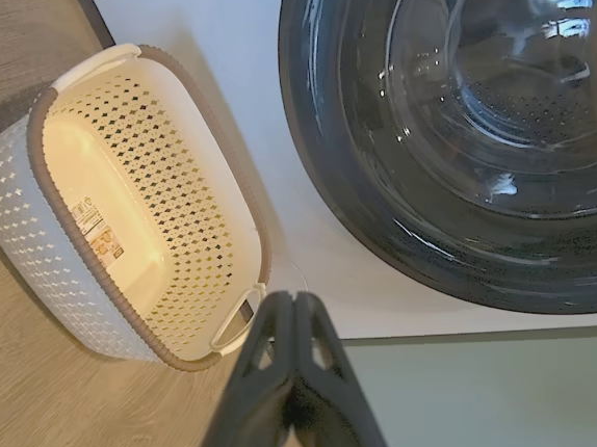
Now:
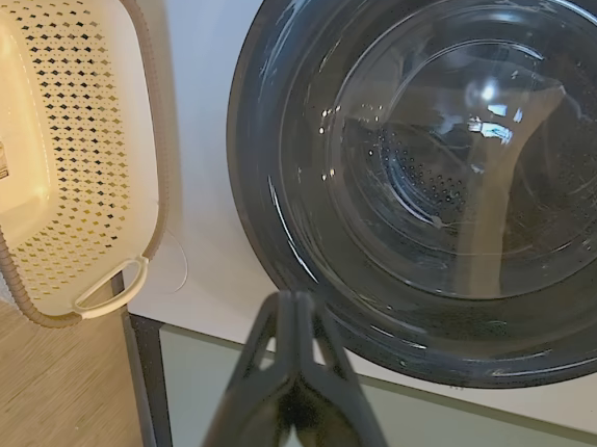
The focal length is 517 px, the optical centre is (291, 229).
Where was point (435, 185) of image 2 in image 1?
[533, 110]
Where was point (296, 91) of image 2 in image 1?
[345, 73]
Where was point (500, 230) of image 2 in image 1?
out of view
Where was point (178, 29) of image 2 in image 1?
[220, 65]
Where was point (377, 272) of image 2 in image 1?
[497, 220]
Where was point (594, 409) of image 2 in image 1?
out of view
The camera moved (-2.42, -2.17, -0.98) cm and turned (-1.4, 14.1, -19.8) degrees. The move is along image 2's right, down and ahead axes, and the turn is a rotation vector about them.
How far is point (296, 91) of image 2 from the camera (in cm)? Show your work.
Same point in image 1: (345, 73)
Lens distortion: small
Corrected for the turn = (345, 73) rotated by (1.4, -14.1, 19.8) degrees = (272, 66)
Shift in y = 66 - 91 = -25 px
Pixels from centre = 66 - 229 = -163 px
Depth = (focal length × move down - pixels from centre × move ahead) / shift = (517 × (-2.17) - (-163) × (-0.98)) / (-25) = (-1121.89 - 159.74) / (-25) = -1281.63 / (-25) = 51.3 cm
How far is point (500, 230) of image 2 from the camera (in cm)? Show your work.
Same point in image 1: out of view, so can't triangulate
Depth by eye ≈ 54.3 cm
